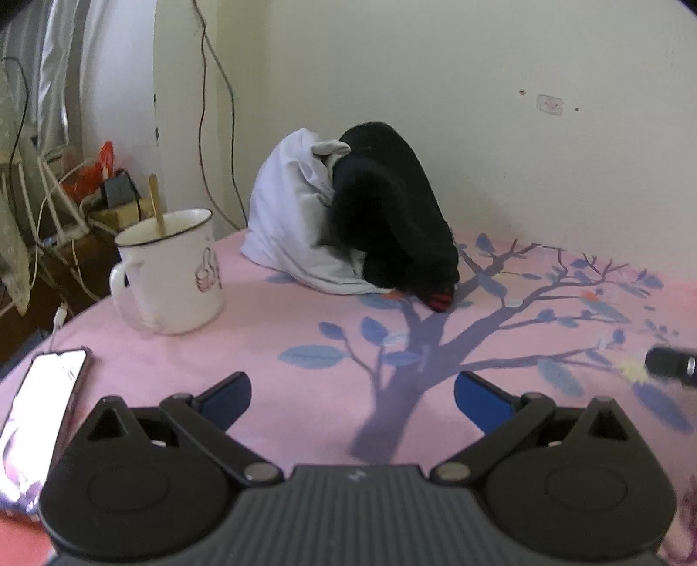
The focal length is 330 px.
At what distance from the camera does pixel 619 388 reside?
0.18 m

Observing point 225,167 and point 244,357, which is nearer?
point 244,357

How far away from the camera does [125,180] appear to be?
46.6 centimetres

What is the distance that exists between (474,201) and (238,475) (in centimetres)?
48.4

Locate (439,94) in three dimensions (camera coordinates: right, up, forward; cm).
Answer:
(12.0, 29.9, 39.8)

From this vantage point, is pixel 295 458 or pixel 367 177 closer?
pixel 295 458

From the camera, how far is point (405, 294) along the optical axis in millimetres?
308

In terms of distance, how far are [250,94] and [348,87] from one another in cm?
20.1

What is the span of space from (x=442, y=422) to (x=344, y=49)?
528 millimetres

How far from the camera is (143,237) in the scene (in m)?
0.26

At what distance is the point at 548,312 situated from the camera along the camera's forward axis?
28.4 centimetres

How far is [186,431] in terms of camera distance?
0.07 m

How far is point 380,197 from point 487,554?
0.801 feet

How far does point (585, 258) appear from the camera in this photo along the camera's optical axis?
1.350ft

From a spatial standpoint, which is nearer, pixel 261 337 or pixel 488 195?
pixel 261 337

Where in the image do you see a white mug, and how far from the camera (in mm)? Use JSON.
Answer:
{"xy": [172, 272], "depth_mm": 228}

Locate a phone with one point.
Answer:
(42, 405)

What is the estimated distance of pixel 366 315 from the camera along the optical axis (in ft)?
0.92

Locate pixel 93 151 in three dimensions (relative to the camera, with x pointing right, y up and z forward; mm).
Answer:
(-638, 360, 536)

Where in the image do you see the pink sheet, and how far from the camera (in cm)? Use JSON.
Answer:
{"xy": [305, 357], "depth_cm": 23.0}
